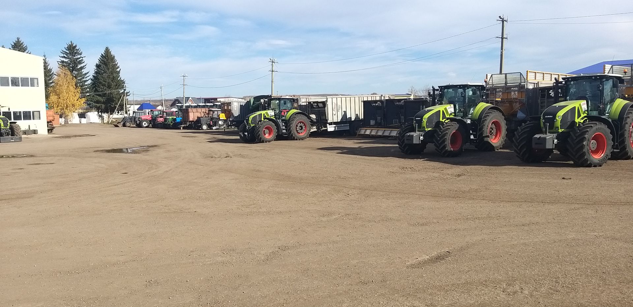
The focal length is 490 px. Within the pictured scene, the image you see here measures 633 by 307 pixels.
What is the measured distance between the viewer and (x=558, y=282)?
461 centimetres

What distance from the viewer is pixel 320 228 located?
6.98 m

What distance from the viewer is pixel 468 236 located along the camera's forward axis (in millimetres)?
6336

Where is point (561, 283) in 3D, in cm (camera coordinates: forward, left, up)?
(458, -231, -123)

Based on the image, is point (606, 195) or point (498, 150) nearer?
point (606, 195)

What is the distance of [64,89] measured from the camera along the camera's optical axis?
64500 millimetres

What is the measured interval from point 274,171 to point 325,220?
5.89 m

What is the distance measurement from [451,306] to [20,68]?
133 feet

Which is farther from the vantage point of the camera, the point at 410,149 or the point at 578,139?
the point at 410,149

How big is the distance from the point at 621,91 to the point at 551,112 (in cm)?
519

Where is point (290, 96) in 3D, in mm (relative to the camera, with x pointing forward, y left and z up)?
(29875, 1570, 3504)

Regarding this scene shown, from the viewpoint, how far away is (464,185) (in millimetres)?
10250

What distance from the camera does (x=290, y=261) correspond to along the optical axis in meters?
5.52

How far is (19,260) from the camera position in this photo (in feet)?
18.6

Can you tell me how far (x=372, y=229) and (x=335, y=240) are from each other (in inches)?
29.4

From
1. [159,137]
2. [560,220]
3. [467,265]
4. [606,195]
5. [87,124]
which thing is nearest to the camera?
[467,265]

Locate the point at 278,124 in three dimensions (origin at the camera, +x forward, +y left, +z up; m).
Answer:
(24.38, 1.89, 1.45)

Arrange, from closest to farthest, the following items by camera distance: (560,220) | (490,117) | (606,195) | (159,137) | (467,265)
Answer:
(467,265) < (560,220) < (606,195) < (490,117) < (159,137)

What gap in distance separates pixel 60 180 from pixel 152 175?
7.11ft

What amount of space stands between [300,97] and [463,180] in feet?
65.9

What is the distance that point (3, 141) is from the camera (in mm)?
26406

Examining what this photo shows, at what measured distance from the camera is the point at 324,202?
8930 millimetres

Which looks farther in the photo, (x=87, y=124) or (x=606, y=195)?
(x=87, y=124)
